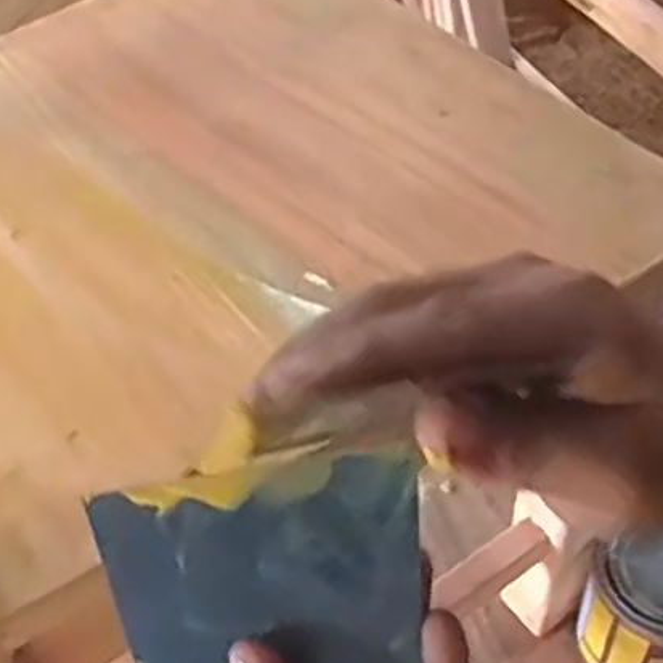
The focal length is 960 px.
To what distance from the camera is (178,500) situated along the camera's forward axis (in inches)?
12.00

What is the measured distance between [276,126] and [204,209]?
78mm

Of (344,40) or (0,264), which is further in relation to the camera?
(344,40)

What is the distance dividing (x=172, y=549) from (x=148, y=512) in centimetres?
1.4

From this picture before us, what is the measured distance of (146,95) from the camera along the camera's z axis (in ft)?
1.913

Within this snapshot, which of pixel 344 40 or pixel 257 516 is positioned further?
pixel 344 40

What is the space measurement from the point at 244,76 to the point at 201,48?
0.048 meters

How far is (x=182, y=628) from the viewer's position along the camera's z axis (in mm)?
304

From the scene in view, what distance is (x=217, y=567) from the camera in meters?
0.304

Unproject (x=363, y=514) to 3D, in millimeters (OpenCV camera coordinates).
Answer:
(10, 56, 294)

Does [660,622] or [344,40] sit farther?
[660,622]

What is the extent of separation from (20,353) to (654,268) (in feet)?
0.990

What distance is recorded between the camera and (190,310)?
458 millimetres

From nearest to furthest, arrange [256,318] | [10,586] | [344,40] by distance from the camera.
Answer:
[10,586]
[256,318]
[344,40]

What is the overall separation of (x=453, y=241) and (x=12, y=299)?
8.63 inches

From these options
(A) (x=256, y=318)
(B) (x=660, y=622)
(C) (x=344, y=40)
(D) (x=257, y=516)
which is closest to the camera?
(D) (x=257, y=516)

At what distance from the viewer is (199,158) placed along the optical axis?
1.762ft

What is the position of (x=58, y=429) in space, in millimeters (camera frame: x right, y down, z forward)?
(-119, 43, 418)

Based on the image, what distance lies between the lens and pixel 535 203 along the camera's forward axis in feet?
1.585

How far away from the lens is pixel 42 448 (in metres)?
0.412

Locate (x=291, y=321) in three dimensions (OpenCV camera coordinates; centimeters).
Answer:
(-1.9, -0.4, 44.6)

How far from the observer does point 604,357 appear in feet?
0.858

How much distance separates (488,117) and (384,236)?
108 mm
